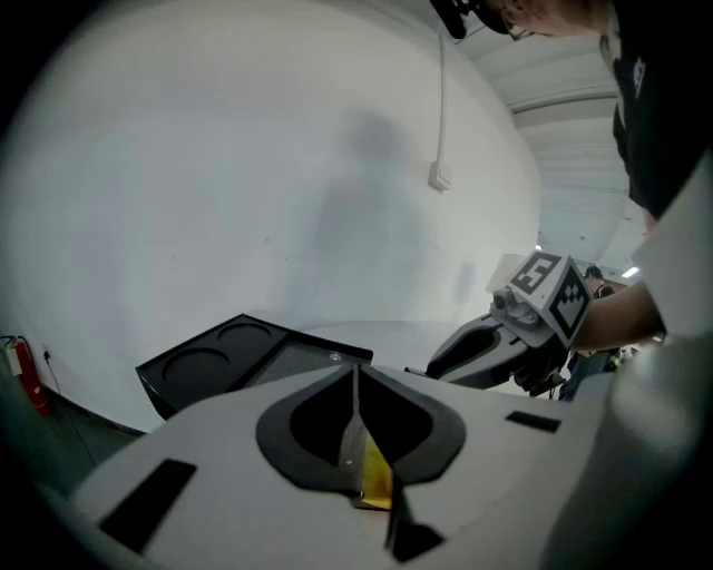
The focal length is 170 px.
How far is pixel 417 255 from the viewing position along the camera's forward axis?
60.3 centimetres

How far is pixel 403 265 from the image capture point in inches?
23.18

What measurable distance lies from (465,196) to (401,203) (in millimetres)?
394

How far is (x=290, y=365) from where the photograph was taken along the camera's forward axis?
0.213 meters

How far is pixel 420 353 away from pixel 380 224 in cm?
40.4

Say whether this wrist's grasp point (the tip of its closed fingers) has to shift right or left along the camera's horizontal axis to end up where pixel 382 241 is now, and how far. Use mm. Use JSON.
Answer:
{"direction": "right", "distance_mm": 84}

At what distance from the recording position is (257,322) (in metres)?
0.277

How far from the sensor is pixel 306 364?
22.4 centimetres

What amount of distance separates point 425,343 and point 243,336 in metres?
0.487

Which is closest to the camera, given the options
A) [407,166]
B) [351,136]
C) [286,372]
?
[286,372]

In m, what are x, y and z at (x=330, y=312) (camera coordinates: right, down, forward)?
(-0.074, 0.089, 0.517)

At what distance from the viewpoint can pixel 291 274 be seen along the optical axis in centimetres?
44.3

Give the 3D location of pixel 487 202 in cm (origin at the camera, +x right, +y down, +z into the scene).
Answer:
(73.0, -44.9, 72.7)

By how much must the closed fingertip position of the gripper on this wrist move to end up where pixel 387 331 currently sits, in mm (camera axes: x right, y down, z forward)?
(100, 103, 426)

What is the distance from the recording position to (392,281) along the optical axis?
23.04 inches

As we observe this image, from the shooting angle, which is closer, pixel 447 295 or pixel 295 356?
pixel 295 356

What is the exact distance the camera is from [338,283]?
50.5 cm

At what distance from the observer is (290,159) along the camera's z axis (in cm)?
36.4

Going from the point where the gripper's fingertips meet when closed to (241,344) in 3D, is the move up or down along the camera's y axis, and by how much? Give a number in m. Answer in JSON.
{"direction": "down", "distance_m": 0.034}

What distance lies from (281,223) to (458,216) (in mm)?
713

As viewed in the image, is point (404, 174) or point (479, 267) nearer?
point (404, 174)

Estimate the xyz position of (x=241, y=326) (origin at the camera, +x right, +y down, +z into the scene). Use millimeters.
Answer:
(-190, 73, 249)

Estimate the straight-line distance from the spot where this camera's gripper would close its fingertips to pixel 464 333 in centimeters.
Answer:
16.0

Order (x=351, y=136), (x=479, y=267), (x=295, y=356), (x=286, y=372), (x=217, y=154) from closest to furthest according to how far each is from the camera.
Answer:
(x=286, y=372) → (x=295, y=356) → (x=217, y=154) → (x=351, y=136) → (x=479, y=267)

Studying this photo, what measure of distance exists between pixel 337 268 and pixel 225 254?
0.304m

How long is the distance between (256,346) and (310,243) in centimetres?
30.6
